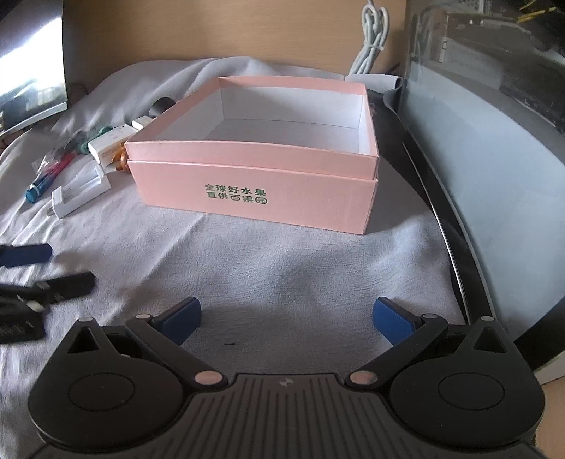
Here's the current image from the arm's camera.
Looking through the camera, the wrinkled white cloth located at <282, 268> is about 17.7 centimeters away.
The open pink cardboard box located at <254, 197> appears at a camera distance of 19.4 centimeters.
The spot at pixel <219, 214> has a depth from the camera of 21.5 centimeters.
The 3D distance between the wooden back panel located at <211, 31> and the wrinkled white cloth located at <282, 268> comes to 41.8 centimeters.
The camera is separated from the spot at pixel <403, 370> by 6.0 centimeters.
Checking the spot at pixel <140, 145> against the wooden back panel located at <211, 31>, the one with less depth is the spot at pixel <140, 145>.
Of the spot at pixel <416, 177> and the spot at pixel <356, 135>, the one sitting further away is the spot at pixel <356, 135>.
